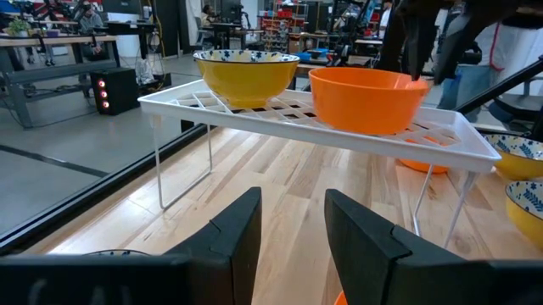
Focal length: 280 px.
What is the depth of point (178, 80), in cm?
349.7
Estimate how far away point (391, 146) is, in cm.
22.9
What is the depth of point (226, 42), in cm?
376.9
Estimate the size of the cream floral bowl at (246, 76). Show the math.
Real span ≈ 9.8 cm
Opposite edges: (204, 79), (292, 79)
Apparent span = 292 - 204 = 88 px
